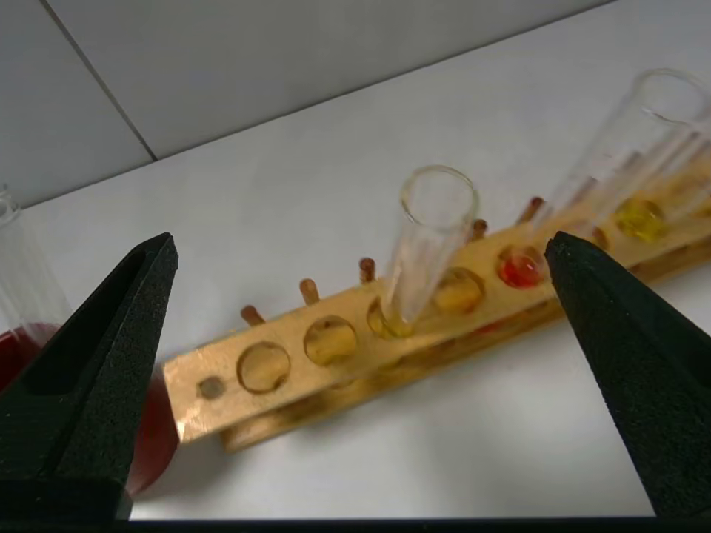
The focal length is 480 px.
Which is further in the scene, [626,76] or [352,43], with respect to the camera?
[626,76]

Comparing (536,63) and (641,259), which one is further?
(536,63)

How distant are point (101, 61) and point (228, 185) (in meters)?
0.111

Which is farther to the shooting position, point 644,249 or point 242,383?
point 644,249

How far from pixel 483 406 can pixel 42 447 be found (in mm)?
246

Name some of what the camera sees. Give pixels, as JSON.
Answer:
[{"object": "empty glass tube", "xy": [5, 252]}]

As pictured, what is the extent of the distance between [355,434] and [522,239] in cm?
14.0

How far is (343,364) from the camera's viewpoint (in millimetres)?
198

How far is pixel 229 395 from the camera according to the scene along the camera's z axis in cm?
19.4

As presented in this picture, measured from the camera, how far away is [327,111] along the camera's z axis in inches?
14.38

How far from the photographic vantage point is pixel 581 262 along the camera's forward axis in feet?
0.352

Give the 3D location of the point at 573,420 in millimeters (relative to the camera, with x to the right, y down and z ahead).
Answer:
(119, 84, 269)

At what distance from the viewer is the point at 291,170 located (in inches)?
13.58

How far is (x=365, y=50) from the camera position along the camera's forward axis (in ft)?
1.114

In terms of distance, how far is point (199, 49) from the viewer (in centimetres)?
28.8

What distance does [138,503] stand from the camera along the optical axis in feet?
0.850

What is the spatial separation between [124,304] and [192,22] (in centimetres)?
24.2

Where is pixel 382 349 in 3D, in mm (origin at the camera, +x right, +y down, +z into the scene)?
(11, 34, 200)
